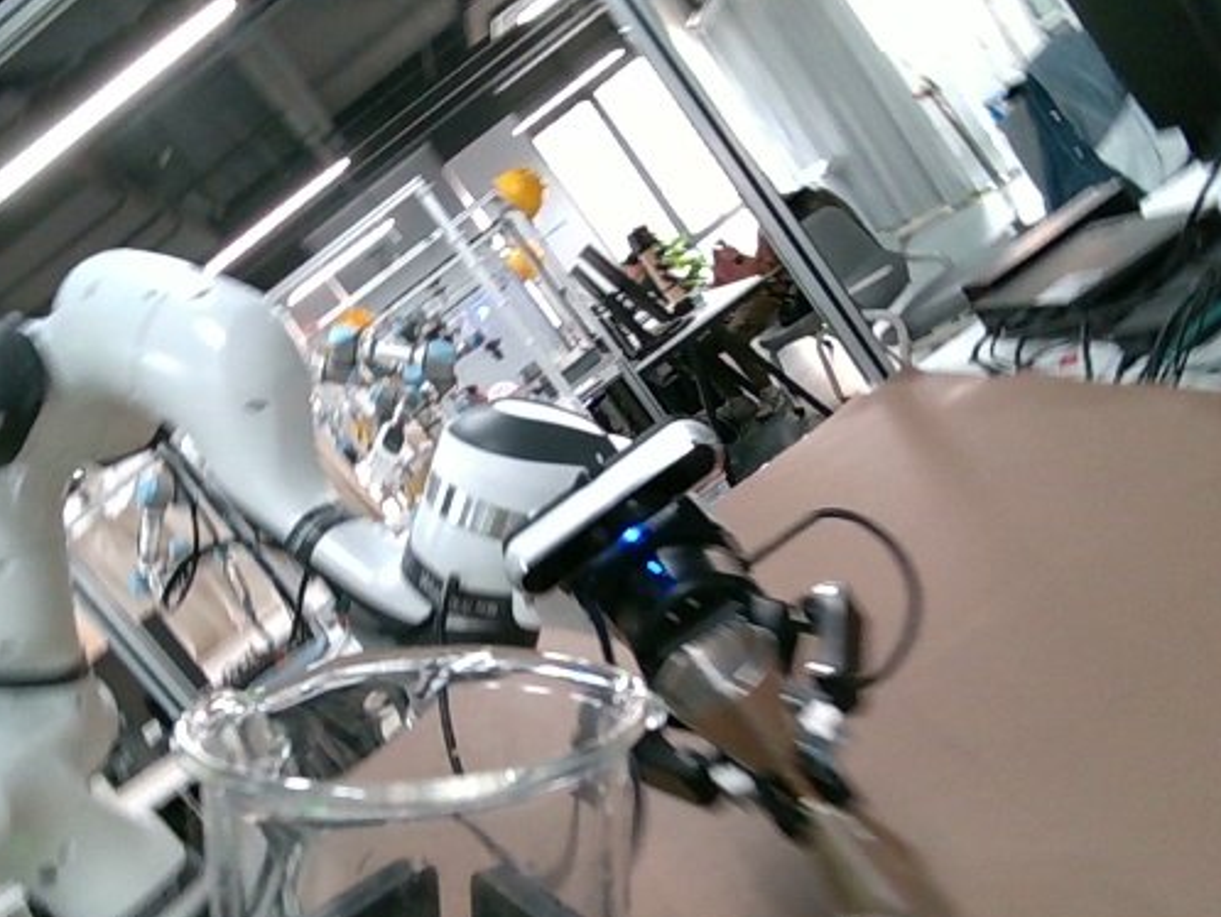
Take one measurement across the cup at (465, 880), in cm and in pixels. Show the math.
Real size ≈ 4.4 cm
Endpoints: (212, 880), (626, 880)
Size in pixels = 626 - 212 = 414 px
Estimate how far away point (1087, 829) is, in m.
0.483
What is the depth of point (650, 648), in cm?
42.7
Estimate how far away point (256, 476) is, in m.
0.607
